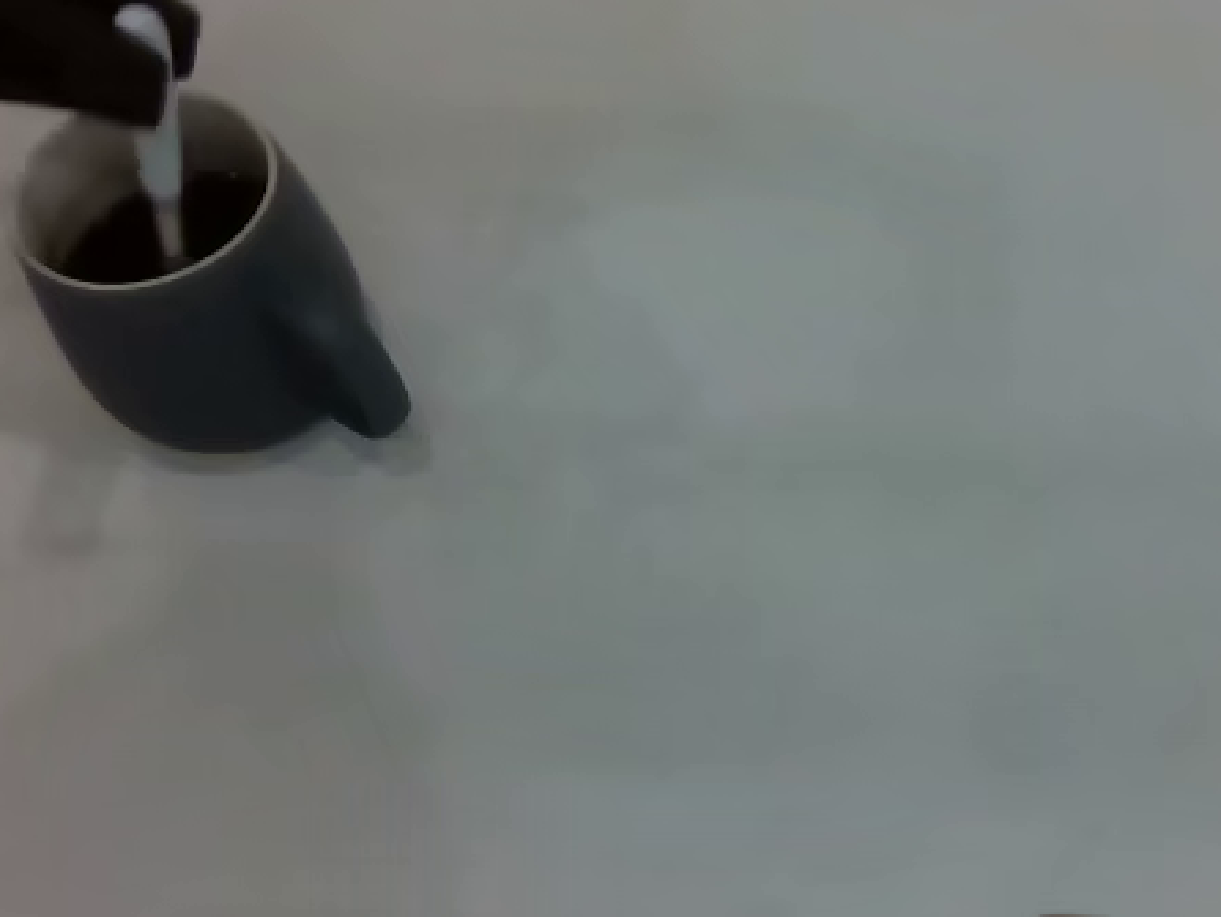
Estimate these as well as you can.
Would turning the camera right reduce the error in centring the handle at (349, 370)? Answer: no
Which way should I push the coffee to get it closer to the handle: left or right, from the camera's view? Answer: right
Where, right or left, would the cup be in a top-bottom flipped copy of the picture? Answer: left
